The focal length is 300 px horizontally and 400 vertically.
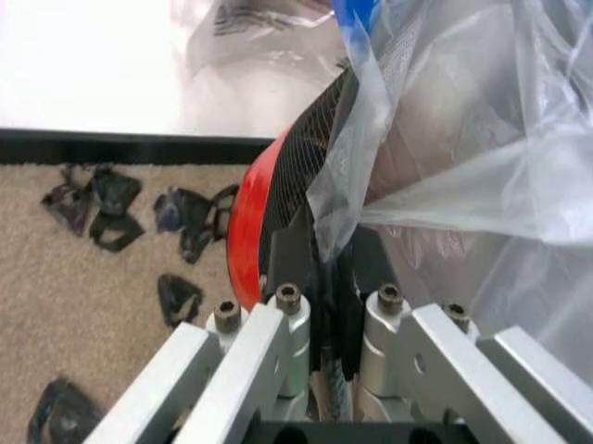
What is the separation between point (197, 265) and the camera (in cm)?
47.5

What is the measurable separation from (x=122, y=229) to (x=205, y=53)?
0.780 ft

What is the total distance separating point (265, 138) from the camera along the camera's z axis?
557mm

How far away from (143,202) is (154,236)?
1.97 inches

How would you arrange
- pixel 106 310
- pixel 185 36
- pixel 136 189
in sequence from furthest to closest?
pixel 136 189, pixel 106 310, pixel 185 36

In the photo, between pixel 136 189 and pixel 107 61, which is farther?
pixel 136 189

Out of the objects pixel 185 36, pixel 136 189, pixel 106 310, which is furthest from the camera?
pixel 136 189

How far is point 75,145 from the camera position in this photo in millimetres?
441

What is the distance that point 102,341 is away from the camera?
386 mm

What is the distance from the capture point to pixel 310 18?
1.253ft

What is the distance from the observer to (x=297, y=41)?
0.400 metres

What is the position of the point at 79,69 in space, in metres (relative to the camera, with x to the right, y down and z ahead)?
(-0.272, -0.147, 0.375)

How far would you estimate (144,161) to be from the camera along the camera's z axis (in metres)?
0.501

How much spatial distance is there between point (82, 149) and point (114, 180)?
0.177 ft

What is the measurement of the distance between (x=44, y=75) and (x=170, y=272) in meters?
0.244

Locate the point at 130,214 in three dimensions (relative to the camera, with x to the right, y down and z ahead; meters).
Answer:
(-0.257, -0.013, 0.465)

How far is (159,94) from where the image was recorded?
0.434 m

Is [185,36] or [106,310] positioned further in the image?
[106,310]

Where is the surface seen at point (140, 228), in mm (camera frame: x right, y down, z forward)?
(-240, 5, 464)

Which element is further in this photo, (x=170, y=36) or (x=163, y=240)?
(x=163, y=240)

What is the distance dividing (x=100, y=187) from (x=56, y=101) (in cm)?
10.6

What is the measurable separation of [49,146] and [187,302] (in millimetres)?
261

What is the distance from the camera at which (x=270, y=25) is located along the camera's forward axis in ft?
1.270
